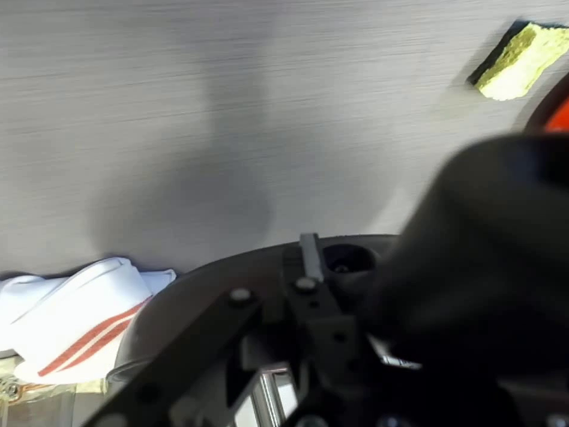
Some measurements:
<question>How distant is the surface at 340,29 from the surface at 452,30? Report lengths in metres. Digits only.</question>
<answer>0.091</answer>
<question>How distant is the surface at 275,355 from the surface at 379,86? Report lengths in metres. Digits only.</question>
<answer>0.285</answer>
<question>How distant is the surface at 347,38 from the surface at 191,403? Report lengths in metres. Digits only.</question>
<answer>0.278</answer>
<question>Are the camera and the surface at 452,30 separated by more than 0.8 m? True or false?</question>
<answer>false</answer>
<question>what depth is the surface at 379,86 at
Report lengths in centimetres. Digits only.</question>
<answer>35.5</answer>
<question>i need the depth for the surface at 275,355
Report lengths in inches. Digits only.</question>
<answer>4.7</answer>
